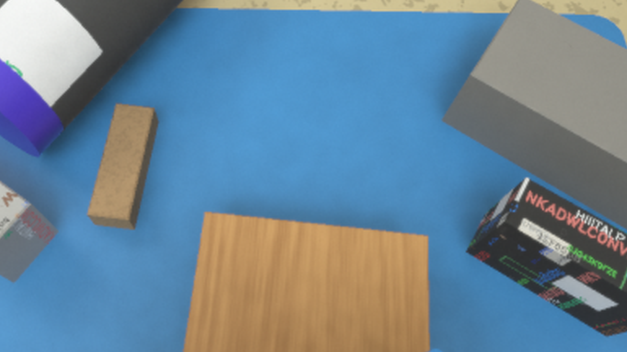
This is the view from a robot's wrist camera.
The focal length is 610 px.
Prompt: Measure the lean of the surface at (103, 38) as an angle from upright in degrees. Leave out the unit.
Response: 24

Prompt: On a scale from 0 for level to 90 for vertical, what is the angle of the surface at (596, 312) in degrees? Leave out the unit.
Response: 90

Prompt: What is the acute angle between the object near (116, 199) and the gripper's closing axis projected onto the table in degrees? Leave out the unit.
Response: 84

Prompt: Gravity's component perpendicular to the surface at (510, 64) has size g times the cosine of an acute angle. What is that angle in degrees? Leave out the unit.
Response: 0

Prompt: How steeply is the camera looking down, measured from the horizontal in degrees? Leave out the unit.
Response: 68

